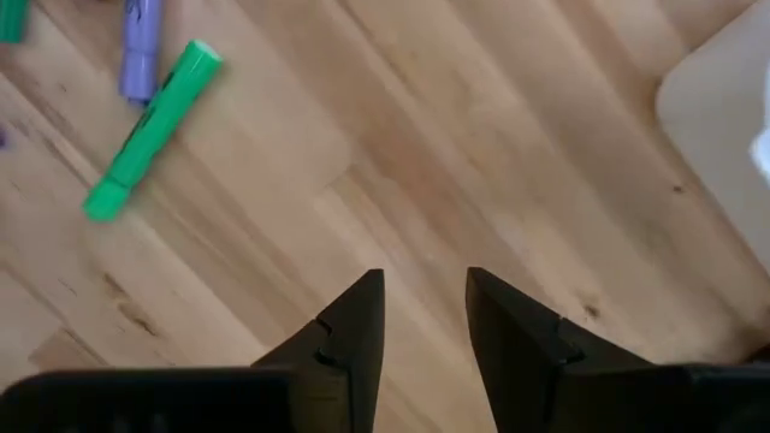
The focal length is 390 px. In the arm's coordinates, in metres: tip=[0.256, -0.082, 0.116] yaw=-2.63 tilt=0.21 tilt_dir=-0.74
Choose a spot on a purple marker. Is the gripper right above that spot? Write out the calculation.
Purple marker: at (137, 53)
Where the gripper would land: (423, 212)
Gap right in the image ~ -0.156 m
Gap up in the image ~ 0.089 m
Image right, in the arm's axes = (cos(yaw), sin(yaw)) = (cos(-2.63), sin(-2.63)) = (-0.872, -0.490)
Image up, in the arm's axes = (-sin(yaw), cos(yaw)) = (0.490, -0.872)
Move = gap right * image right + gap up * image up = -0.156 * (-0.872, -0.490) + 0.089 * (0.490, -0.872) = (0.180, -0.001) m
Target = tip + move = (0.256, -0.082) + (0.180, -0.001) = (0.436, -0.083) m
Distance to move = sqrt(0.180**2 + (-0.001)**2) = 0.180 m
Lined up (within 0.02 m)? 0.180 >= 0.02, so no
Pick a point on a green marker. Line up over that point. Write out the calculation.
Green marker: at (199, 64)
Where the gripper would land: (423, 212)
Gap right in the image ~ -0.123 m
Gap up in the image ~ 0.083 m
Image right, in the arm's axes = (cos(yaw), sin(yaw)) = (cos(-2.63), sin(-2.63)) = (-0.872, -0.490)
Image up, in the arm's axes = (-sin(yaw), cos(yaw)) = (0.490, -0.872)
Move = gap right * image right + gap up * image up = -0.123 * (-0.872, -0.490) + 0.083 * (0.490, -0.872) = (0.148, -0.012) m
Target = tip + move = (0.256, -0.082) + (0.148, -0.012) = (0.404, -0.094) m
Distance to move = sqrt(0.148**2 + (-0.012)**2) = 0.148 m
Lined up already (within 0.02 m)? 0.148 >= 0.02, so no
